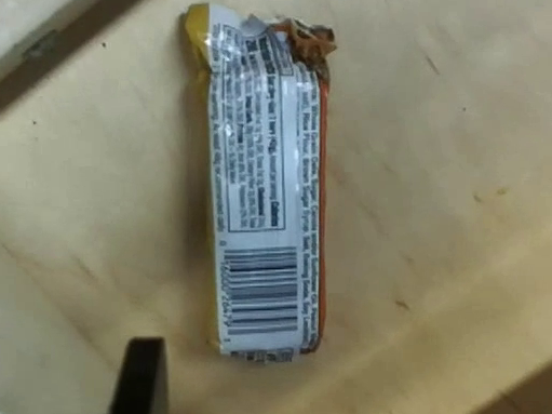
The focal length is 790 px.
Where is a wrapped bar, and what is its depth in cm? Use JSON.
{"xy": [266, 187], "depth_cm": 26.0}
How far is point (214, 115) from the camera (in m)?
0.255
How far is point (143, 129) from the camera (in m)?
0.276
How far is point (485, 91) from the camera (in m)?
0.280
